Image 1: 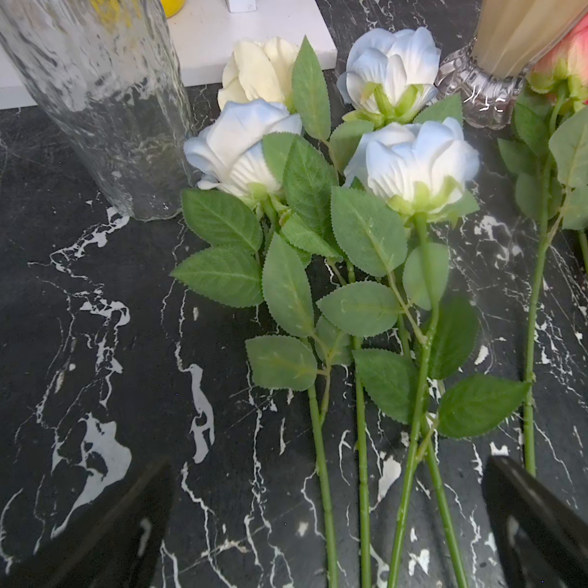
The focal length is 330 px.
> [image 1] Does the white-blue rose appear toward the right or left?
right
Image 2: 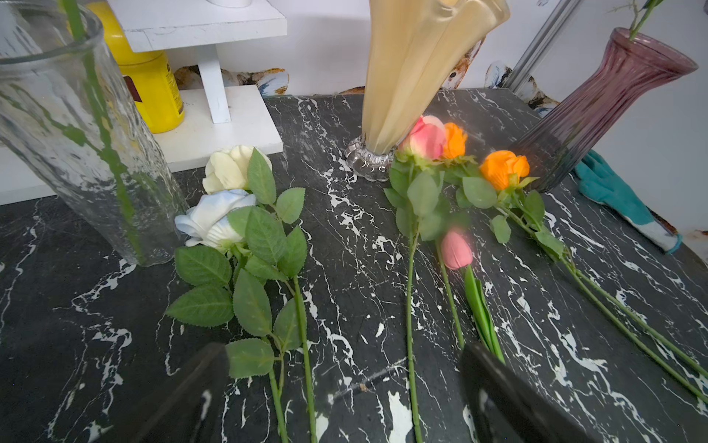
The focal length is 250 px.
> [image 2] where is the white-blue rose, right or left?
left
